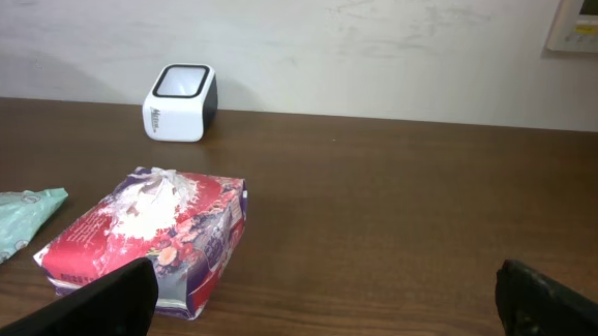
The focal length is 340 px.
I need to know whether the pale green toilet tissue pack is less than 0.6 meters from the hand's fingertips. Yes.
